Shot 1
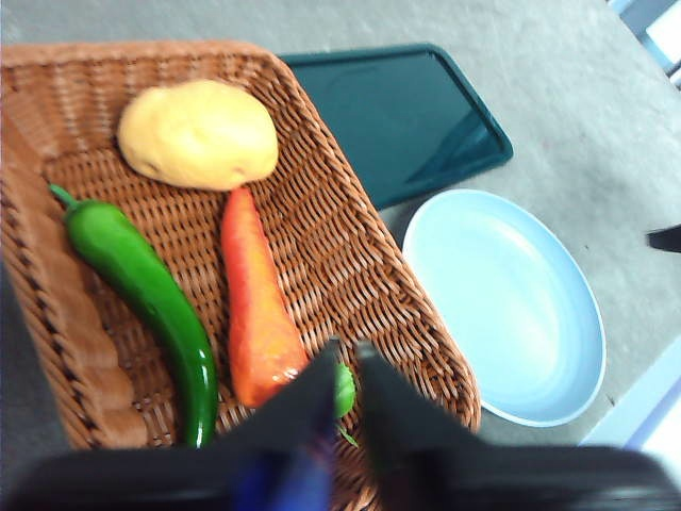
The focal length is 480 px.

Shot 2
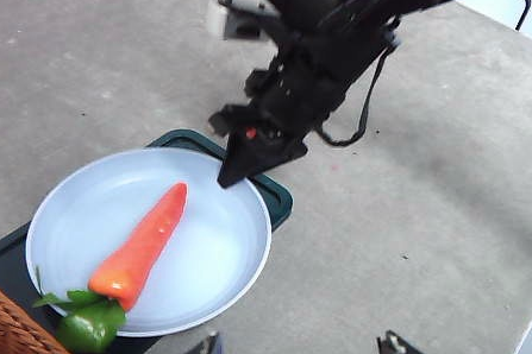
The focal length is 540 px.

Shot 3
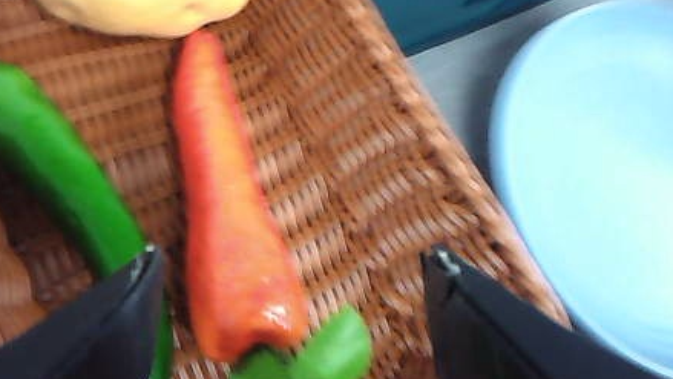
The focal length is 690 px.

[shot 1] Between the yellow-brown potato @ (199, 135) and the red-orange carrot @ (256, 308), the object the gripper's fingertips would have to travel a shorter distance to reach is the red-orange carrot.
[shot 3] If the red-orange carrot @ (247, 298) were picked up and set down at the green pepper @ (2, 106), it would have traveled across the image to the left.
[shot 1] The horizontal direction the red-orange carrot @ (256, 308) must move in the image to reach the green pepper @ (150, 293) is left.
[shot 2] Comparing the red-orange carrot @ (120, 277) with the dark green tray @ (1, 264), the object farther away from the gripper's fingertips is the dark green tray.
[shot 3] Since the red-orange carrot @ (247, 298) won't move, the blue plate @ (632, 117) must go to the left in the image to meet it.
